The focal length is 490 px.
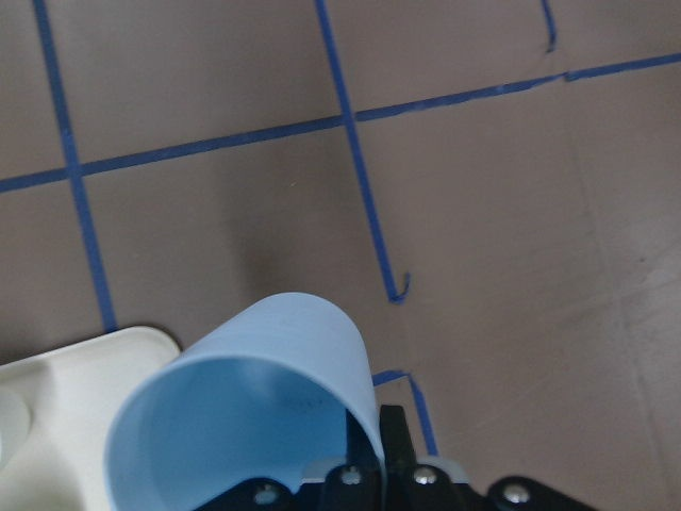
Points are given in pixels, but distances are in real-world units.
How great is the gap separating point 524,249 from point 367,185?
0.175 m

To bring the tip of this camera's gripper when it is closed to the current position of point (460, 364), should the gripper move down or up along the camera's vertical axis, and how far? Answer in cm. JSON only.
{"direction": "down", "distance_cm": 4.5}

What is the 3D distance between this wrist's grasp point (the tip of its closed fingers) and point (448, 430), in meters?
0.334

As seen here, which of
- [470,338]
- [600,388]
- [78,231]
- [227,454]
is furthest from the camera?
[600,388]

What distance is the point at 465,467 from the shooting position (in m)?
0.465

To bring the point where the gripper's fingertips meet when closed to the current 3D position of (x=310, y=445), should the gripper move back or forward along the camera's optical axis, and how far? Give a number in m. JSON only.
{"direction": "forward", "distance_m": 0.035}

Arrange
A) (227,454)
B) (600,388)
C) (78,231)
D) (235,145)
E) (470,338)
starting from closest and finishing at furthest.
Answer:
(227,454)
(78,231)
(235,145)
(470,338)
(600,388)

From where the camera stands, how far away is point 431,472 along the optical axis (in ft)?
0.373

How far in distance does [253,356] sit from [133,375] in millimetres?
314

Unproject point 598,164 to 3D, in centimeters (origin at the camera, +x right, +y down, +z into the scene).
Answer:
(27.6, -10.1, 53.2)

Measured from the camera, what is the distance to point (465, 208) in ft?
1.602

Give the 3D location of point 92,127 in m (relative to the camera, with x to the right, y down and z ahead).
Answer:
(-0.209, -0.109, 0.411)

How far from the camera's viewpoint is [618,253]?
1.735ft

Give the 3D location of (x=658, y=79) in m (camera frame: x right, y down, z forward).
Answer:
(0.360, -0.204, 0.561)

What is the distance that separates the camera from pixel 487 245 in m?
0.491

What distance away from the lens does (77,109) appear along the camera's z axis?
41.0cm

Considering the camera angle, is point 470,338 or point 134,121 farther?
point 470,338

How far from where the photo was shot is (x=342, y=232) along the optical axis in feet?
1.495

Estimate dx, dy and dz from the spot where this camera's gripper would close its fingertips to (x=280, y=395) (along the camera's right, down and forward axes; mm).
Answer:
(-40, 2, 53)

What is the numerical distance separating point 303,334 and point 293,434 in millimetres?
66

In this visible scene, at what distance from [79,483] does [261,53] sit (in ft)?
1.287

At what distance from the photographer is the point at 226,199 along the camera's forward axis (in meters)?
0.432

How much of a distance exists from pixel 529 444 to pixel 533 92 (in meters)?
0.360

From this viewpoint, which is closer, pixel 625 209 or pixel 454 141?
pixel 454 141

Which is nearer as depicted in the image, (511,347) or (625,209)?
(511,347)

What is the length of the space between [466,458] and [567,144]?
1.109 feet

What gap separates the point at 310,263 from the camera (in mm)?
446
